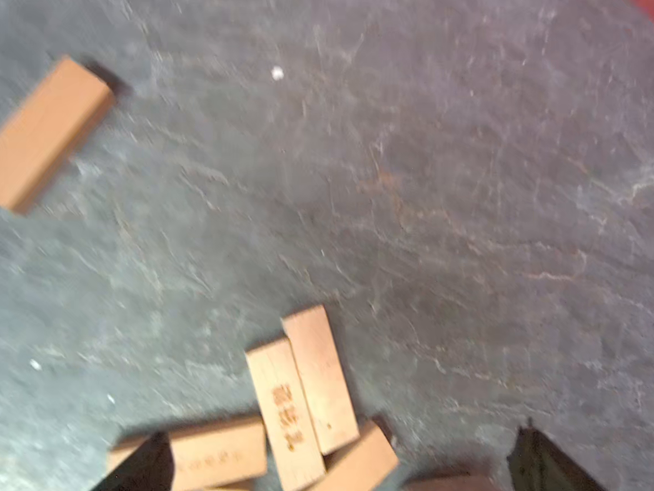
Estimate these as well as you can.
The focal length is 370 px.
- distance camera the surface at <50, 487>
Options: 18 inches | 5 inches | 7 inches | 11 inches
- 7 inches
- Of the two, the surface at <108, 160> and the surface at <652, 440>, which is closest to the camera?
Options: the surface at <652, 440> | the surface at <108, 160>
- the surface at <108, 160>
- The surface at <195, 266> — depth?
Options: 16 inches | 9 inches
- 9 inches
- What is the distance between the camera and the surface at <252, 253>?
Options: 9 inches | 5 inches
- 9 inches
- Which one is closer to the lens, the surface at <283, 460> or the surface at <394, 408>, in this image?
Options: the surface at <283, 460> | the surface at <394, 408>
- the surface at <283, 460>
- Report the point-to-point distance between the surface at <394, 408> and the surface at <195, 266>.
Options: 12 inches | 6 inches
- 6 inches
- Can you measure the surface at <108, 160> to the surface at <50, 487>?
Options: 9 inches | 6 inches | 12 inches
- 6 inches
